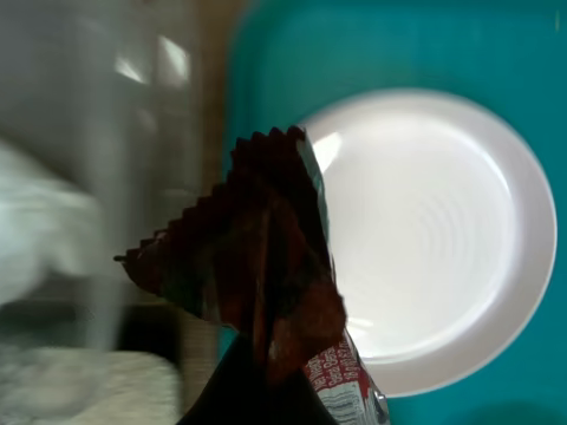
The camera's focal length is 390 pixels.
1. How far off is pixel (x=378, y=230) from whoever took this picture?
approx. 24.1 cm
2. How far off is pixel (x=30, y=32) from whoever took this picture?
approx. 20.3 cm
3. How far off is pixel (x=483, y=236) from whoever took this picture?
approx. 24.4 cm
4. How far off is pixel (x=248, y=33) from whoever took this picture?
approx. 20.3 cm
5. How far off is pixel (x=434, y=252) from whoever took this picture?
approx. 24.6 cm
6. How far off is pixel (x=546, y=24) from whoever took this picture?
approx. 21.9 cm
